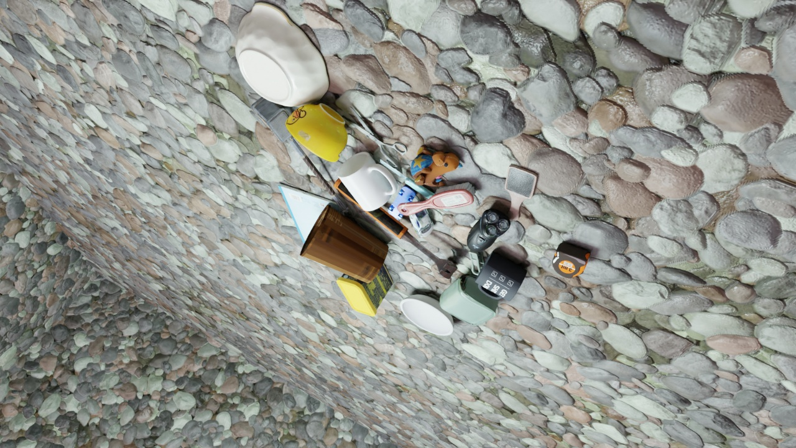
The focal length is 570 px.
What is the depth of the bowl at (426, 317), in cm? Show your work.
Edges: (400, 302), (453, 330)
Real size across the view: about 15.2 cm
Size in the image = sqrt((453 - 400)^2 + (330 - 302)^2) = 60 px
Depth = focal length * real size / size in the image = 570 * 15.2 / 60 = 144.4 cm
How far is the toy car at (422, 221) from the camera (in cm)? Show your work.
Edges: (417, 212), (427, 235)
Real size across the view: about 5.1 cm
Size in the image = sqrt((427 - 417)^2 + (235 - 212)^2) = 25 px
Depth = focal length * real size / size in the image = 570 * 5.1 / 25 = 116.3 cm
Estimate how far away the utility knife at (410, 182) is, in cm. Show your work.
Edges: (381, 159), (390, 211)
Real size across the view: about 10.1 cm
Size in the image = sqrt((390 - 381)^2 + (211 - 159)^2) = 53 px
Depth = focal length * real size / size in the image = 570 * 10.1 / 53 = 108.6 cm
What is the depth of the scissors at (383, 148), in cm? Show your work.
Edges: (345, 109), (408, 167)
Real size across the view: about 16.0 cm
Size in the image = sqrt((408 - 345)^2 + (167 - 109)^2) = 86 px
Depth = focal length * real size / size in the image = 570 * 16.0 / 86 = 106.0 cm
